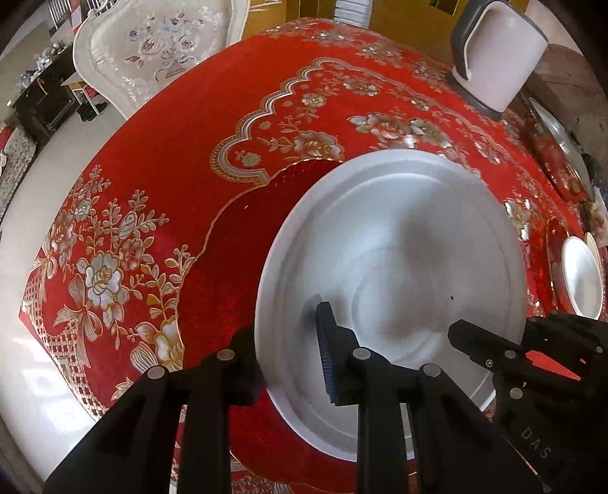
Q: From the spot at pixel column 360, row 332, how far is the spot at pixel column 166, row 236, in cm? Leave out the unit.
A: 15.8
Q: How far does the camera sit from the spot at pixel column 135, row 88, in cm? Leave out the unit.
A: 41.5
Q: What's the distance from my viewpoint to the spot at pixel column 344, row 146, in cm? Leave out the unit.
A: 20.3
Q: What's the distance between the spot at pixel column 135, row 88 and the spot at pixel column 219, row 149, in cm? Leave out the unit.
A: 54.5
